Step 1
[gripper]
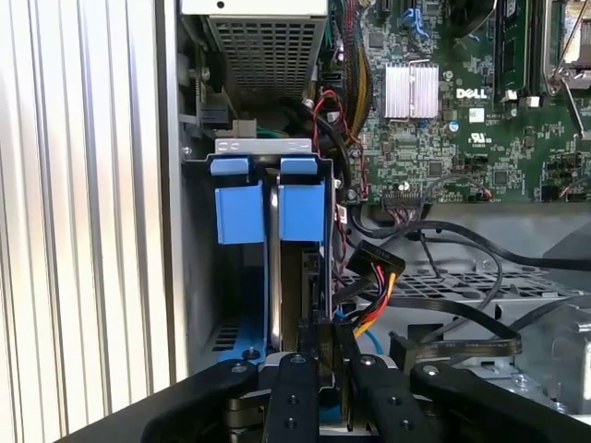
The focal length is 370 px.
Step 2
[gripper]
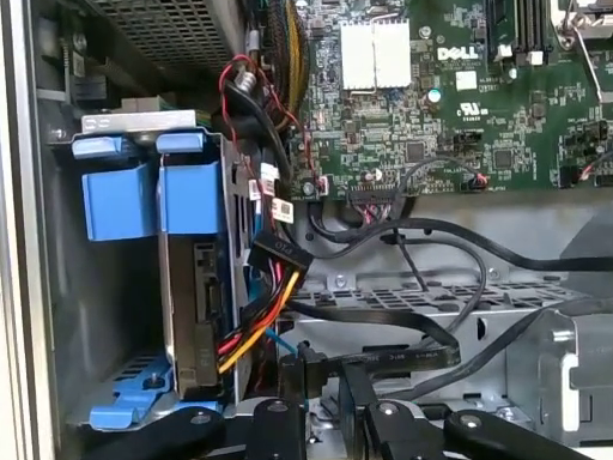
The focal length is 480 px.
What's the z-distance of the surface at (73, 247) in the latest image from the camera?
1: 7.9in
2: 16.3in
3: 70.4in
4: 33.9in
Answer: 1
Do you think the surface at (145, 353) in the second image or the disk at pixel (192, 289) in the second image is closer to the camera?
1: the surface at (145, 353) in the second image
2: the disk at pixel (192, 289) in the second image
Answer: 2
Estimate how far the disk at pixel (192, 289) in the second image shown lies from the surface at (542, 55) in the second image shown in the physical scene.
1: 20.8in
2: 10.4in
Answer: 2
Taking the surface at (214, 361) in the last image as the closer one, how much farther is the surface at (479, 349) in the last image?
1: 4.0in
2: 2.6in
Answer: 2
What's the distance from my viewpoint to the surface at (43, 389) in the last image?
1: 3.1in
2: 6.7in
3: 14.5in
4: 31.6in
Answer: 2
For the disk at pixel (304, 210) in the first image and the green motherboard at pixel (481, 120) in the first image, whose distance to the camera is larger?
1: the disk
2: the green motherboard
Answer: 2
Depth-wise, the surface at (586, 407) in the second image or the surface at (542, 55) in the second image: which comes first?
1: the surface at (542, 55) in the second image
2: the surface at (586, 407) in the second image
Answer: 2
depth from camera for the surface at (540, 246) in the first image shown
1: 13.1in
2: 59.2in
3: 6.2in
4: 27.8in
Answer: 1
